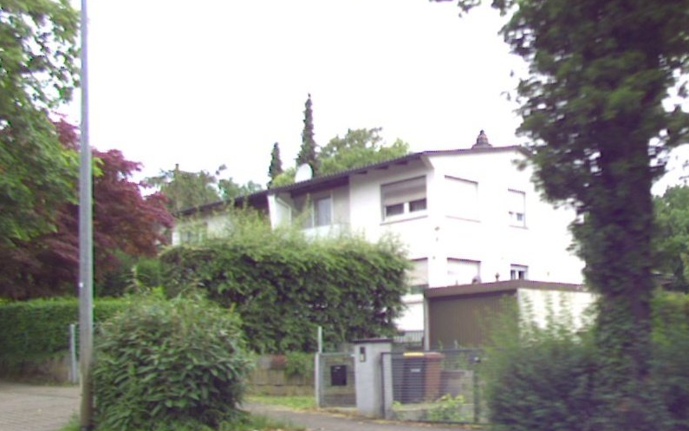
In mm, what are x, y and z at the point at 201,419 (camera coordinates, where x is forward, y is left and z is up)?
(12079, 1908, -2712)

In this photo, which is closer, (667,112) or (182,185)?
(667,112)

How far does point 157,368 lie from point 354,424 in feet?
10.2

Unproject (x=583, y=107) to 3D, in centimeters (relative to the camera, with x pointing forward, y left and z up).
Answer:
(645, -181, 80)

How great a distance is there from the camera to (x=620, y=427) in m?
6.76

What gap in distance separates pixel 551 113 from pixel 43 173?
55.6 feet

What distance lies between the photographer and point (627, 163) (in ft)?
21.2

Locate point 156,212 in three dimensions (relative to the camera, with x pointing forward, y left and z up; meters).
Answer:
(28.56, 5.74, 0.01)

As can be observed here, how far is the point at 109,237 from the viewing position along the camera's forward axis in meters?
28.3

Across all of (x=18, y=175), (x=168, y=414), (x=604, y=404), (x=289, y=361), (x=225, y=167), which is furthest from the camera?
(x=225, y=167)

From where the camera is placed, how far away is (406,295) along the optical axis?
2082 centimetres

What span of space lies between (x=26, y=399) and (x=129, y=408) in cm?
778

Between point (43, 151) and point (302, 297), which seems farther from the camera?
point (43, 151)

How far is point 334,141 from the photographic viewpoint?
73.8m

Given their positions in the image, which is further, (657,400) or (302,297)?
(302,297)

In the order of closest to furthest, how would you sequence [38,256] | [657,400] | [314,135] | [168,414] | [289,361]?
1. [657,400]
2. [168,414]
3. [289,361]
4. [38,256]
5. [314,135]

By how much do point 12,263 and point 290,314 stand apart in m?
9.79

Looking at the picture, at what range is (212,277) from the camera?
1766 cm

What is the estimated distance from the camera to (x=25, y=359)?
22.6m

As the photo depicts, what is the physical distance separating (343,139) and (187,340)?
196 feet

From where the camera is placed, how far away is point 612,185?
6.84 meters

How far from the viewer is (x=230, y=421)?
1238 centimetres

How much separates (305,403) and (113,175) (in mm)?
12865
